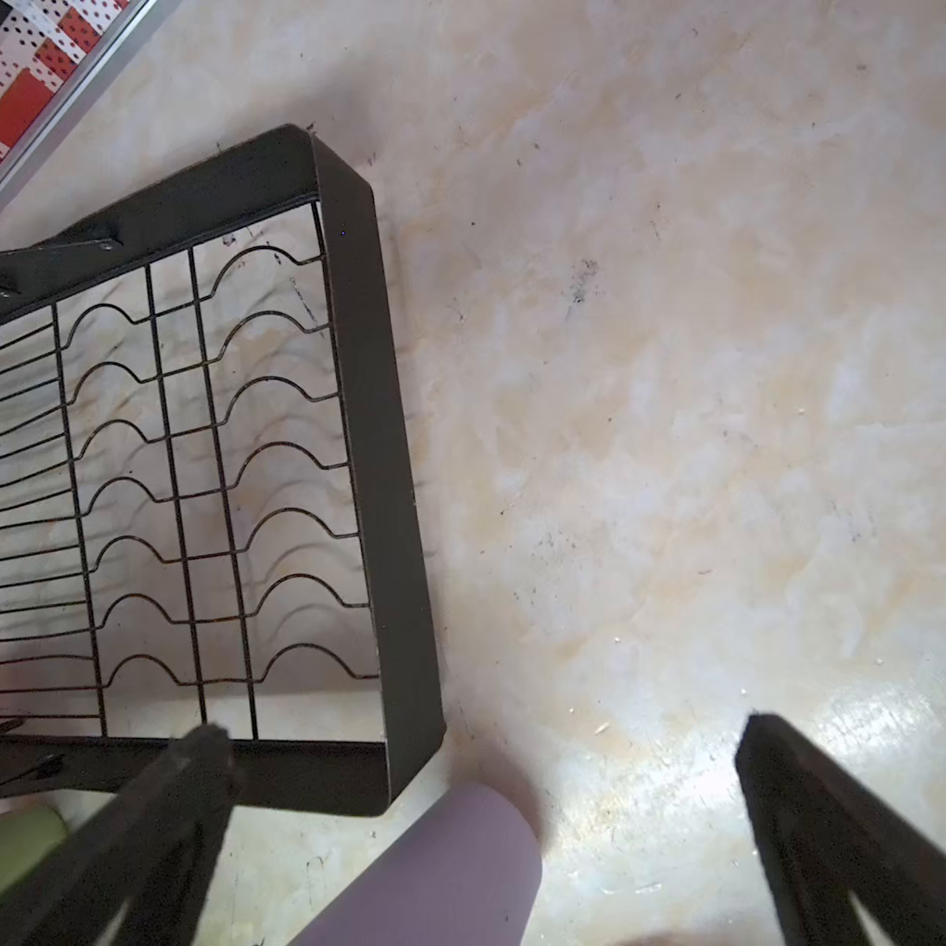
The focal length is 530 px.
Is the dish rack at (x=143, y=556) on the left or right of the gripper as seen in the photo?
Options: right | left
left
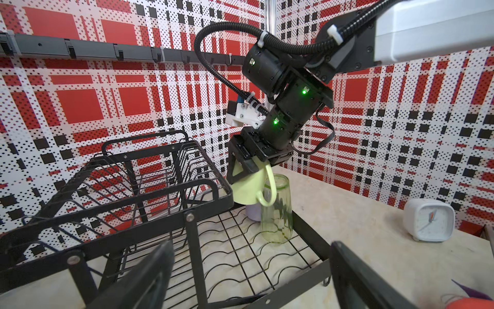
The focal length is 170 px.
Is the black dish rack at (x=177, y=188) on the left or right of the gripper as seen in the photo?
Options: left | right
left
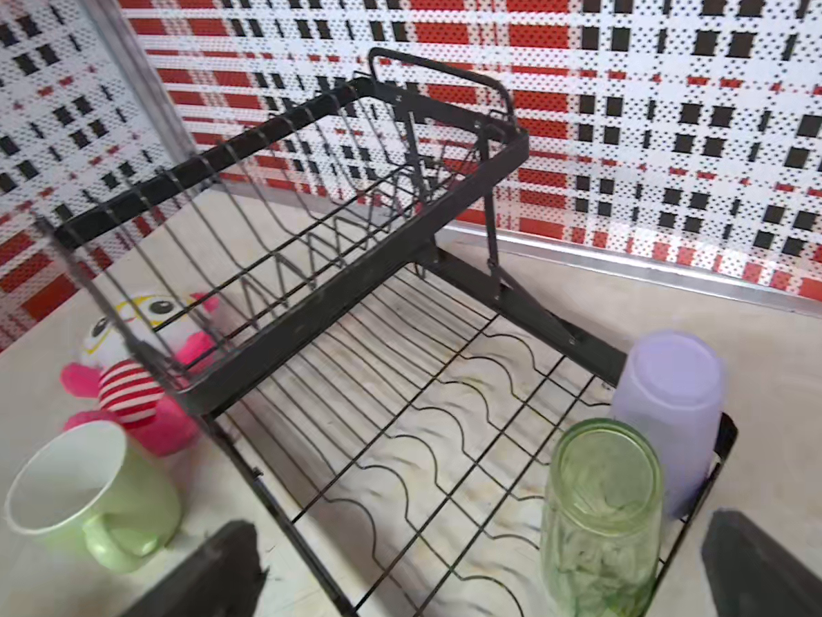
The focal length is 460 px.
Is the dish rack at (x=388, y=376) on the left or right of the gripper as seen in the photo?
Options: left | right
left
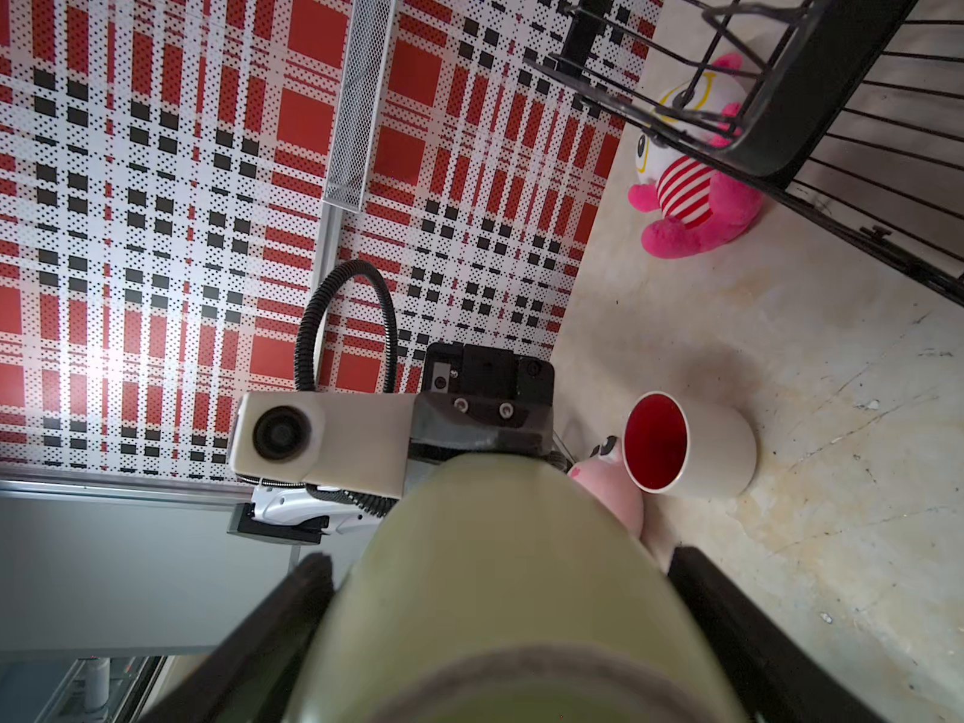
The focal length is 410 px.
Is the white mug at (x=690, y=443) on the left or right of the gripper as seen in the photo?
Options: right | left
right
